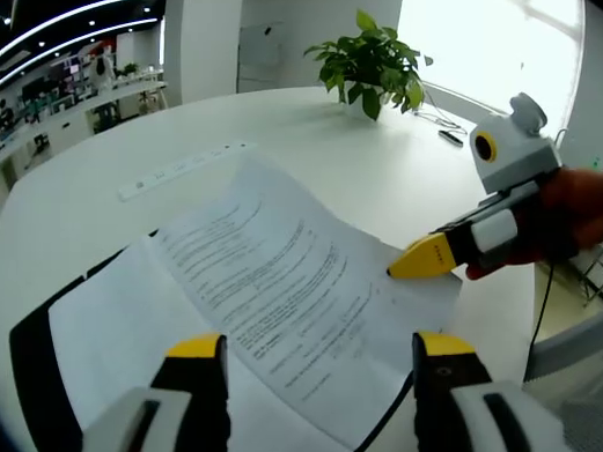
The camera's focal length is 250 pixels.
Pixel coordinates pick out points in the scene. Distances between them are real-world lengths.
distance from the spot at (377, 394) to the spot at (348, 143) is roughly 51.3 centimeters
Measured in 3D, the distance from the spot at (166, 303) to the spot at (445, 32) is 256.9 centimeters.
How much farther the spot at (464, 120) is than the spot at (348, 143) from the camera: 74.2 centimeters.
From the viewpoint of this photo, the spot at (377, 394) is 14.4 centimeters away.
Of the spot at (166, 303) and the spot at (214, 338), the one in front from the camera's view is the spot at (214, 338).
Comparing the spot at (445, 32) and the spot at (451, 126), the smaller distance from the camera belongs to the spot at (451, 126).
